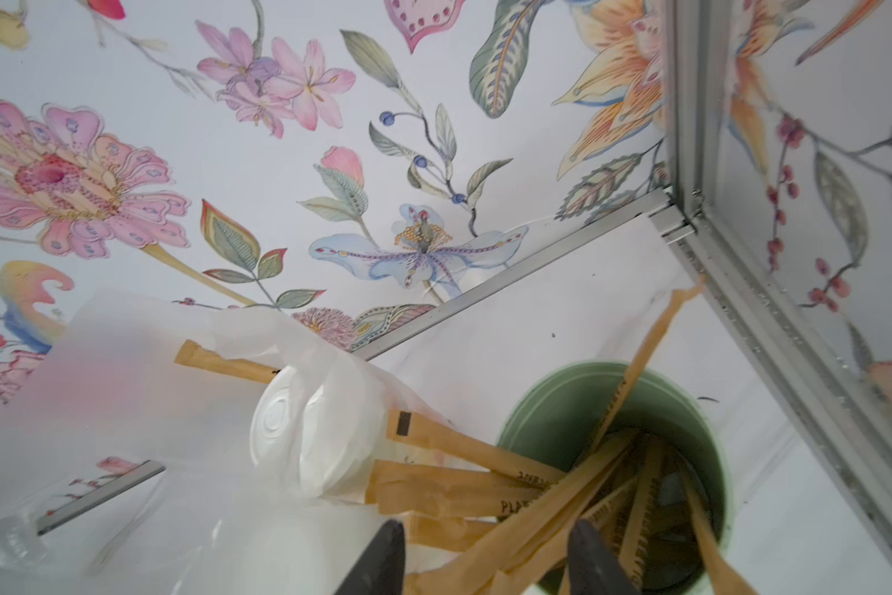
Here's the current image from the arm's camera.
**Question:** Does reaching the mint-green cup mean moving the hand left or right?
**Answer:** Right.

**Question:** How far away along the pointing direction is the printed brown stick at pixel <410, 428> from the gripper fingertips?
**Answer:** 6.8 centimeters.

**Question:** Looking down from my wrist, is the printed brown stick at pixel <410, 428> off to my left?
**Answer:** Yes.

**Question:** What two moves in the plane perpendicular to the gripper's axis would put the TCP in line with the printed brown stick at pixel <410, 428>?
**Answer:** Left by 3.3 centimeters, then down by 2.3 centimeters.

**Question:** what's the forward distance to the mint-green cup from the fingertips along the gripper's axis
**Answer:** 12.0 centimeters.

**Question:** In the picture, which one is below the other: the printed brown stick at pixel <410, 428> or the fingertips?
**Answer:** The fingertips.

